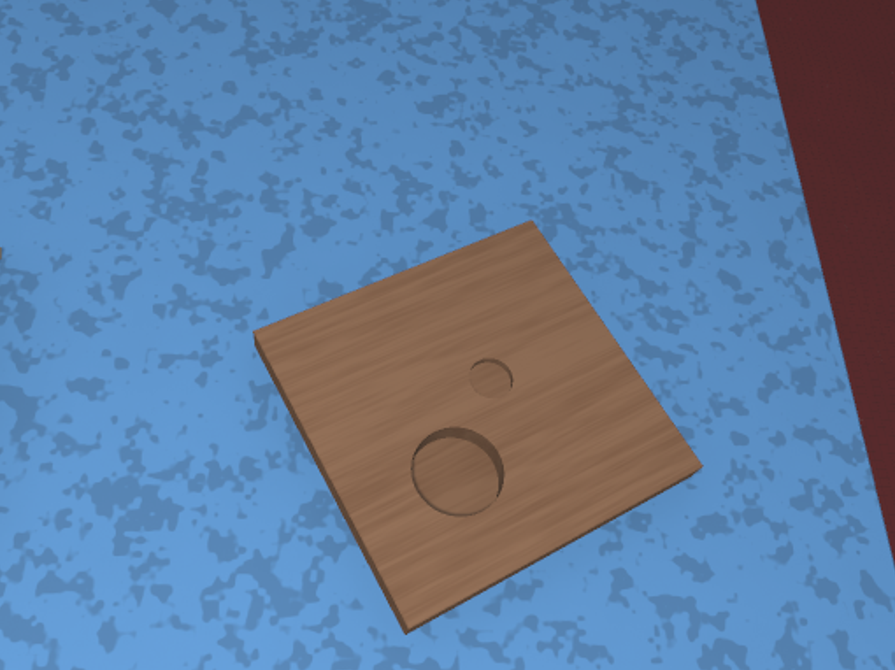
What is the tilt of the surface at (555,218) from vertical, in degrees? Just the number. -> 90
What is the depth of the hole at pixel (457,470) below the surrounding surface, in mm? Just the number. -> 11
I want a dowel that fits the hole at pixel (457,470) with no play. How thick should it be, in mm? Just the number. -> 34
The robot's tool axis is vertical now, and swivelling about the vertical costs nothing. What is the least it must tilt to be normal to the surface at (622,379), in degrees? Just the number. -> 0
